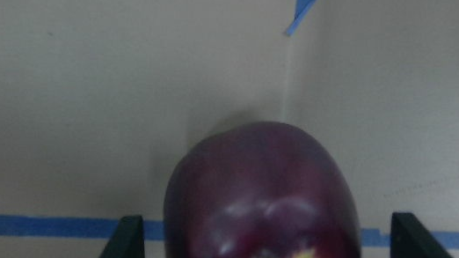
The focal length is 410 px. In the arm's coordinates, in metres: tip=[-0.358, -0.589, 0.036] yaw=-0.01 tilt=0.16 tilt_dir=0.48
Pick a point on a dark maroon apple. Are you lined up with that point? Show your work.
Dark maroon apple: at (260, 213)
Where the gripper would land: (264, 222)
Offset right in the picture ≈ -0.005 m
Offset up in the picture ≈ 0.010 m
Picture right, in the arm's axes = (cos(yaw), sin(yaw)) = (cos(-0.01), sin(-0.01)) = (1.000, -0.010)
Picture up, in the arm's axes = (-sin(yaw), cos(yaw)) = (0.010, 1.000)
Move = offset right × picture right + offset up × picture up = -0.005 × (1.000, -0.010) + 0.010 × (0.010, 1.000) = (-0.005, 0.010) m
Goal = tip + move = (-0.358, -0.589) + (-0.005, 0.010) = (-0.363, -0.579) m
Length of the move = √((-0.005)² + 0.010²) = 0.011 m
Lined up (within 0.02 m)? 0.011 < 0.02, so yes
